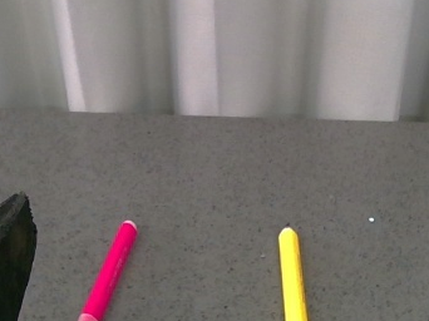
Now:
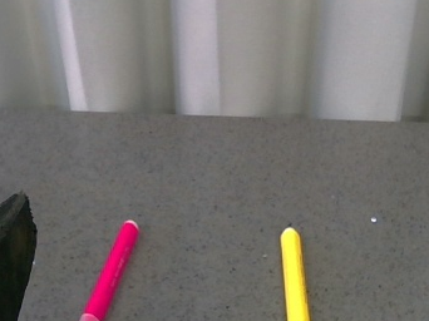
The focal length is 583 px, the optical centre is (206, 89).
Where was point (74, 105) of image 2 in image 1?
[73, 106]
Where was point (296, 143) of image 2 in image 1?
[294, 143]
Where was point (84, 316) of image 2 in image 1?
[83, 316]
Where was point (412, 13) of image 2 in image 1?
[409, 13]
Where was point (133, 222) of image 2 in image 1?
[131, 222]
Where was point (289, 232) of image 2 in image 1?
[287, 232]
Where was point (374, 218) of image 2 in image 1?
[372, 218]
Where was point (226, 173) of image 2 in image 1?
[224, 173]
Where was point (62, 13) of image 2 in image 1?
[60, 14]
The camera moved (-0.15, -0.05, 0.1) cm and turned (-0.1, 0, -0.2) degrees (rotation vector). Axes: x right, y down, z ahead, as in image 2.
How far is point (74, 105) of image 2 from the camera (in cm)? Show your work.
In image 1: (73, 106)
Lens distortion: small
With the camera's turn undone = (73, 106) rotated by (0.1, 0, 0.2) degrees = (73, 105)
Parallax in x = 73 − 74 = -1 px, too small to triangulate
Depth by eye ≈ 67.6 cm
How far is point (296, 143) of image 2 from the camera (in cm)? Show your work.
In image 1: (294, 143)
Lens distortion: small
With the camera's turn undone = (294, 143) rotated by (0.1, 0, 0.2) degrees = (294, 142)
Parallax in x = 294 − 296 = -2 px, too small to triangulate
Depth by eye ≈ 60.4 cm
